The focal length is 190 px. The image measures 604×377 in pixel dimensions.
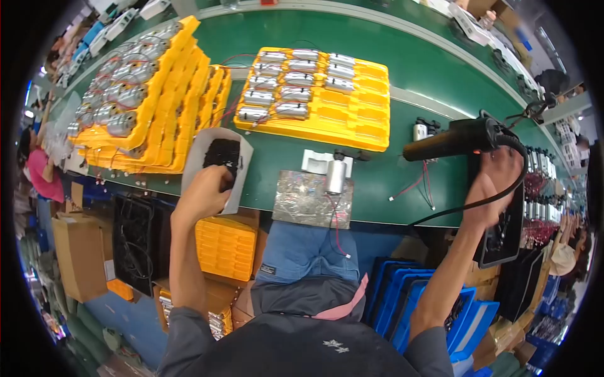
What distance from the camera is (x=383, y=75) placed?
390 mm

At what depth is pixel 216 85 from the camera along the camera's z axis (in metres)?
0.34

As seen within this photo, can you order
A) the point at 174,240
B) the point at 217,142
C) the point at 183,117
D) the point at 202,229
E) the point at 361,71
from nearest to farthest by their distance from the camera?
the point at 174,240
the point at 183,117
the point at 217,142
the point at 361,71
the point at 202,229

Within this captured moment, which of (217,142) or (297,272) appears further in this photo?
(297,272)

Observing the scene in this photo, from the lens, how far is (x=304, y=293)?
41.2cm

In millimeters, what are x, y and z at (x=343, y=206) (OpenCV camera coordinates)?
(68, 35, 370)

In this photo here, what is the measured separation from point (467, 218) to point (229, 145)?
1.501ft

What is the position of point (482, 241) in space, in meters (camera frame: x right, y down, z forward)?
(0.398, 0.121, 0.293)

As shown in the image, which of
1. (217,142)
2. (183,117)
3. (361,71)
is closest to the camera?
(183,117)

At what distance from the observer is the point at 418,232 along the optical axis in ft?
3.63

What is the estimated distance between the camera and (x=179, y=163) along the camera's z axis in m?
0.28

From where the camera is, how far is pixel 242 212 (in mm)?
885

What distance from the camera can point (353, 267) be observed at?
472 mm

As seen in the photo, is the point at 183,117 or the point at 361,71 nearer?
the point at 183,117

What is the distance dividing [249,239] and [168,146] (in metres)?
0.61

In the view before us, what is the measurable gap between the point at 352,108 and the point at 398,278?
0.77 meters

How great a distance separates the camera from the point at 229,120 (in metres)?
0.37

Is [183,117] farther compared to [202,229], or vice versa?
[202,229]

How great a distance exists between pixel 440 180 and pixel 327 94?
35.1 centimetres

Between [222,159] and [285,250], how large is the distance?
25.9 centimetres

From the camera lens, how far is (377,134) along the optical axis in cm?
37.7

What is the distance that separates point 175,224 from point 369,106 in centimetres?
42.8

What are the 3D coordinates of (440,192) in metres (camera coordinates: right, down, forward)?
(0.348, 0.010, 0.422)
